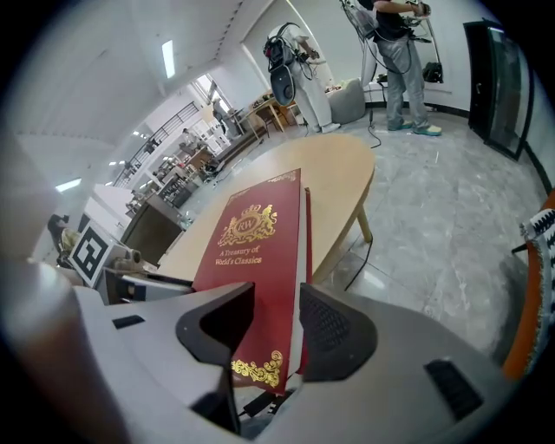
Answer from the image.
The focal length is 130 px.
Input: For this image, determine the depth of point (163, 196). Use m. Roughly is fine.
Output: 3.02 meters
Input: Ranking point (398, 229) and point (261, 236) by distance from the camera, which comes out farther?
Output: Point (398, 229)
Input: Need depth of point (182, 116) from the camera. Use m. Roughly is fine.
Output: 3.01 meters
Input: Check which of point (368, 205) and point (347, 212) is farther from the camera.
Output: Point (368, 205)
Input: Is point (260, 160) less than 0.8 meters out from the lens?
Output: Yep
